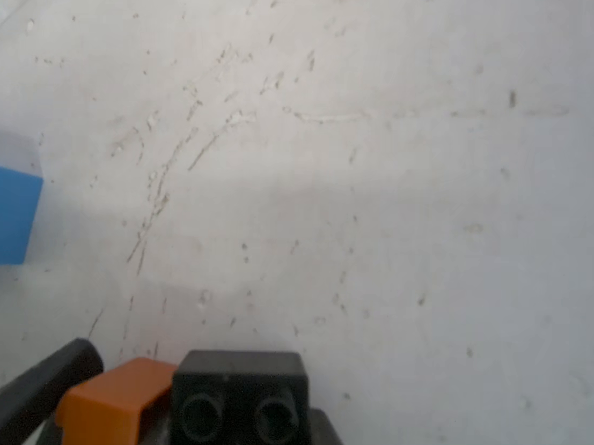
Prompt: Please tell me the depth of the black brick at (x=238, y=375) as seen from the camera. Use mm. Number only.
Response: 79

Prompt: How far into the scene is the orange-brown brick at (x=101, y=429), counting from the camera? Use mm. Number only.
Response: 75

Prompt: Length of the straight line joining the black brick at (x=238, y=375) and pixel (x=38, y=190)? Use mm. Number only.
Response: 102

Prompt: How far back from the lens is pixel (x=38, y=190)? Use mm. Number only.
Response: 120

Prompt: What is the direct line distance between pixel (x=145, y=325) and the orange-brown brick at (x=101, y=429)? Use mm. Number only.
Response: 38

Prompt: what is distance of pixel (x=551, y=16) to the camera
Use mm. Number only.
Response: 102

